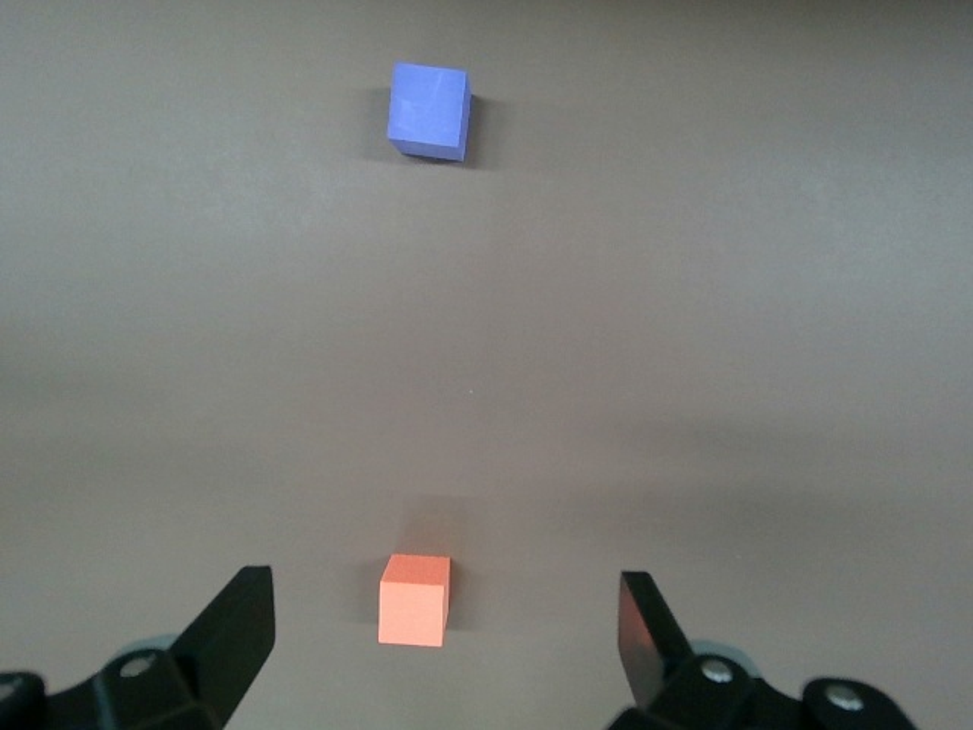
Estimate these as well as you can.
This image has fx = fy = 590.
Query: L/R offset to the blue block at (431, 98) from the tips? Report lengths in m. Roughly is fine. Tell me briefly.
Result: 0.03 metres left to line up with the blue block at (431, 98).
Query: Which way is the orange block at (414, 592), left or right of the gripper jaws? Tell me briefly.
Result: left
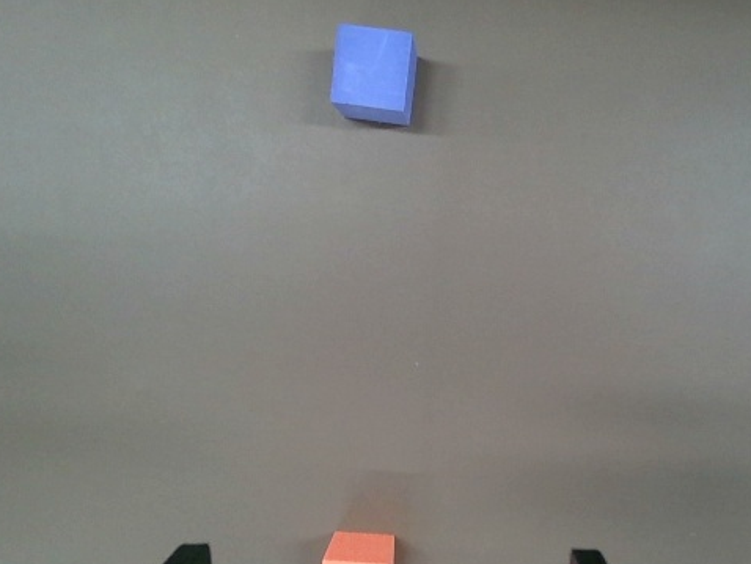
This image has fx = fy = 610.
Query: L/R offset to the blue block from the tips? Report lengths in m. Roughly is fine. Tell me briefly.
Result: 0.03 metres left to line up with the blue block.
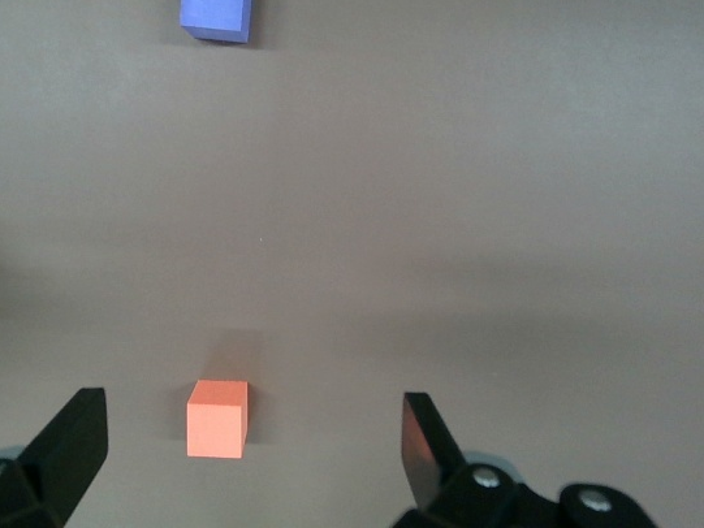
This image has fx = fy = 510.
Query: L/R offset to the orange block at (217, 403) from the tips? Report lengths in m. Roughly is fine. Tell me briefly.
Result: 0.07 metres left to line up with the orange block at (217, 403).
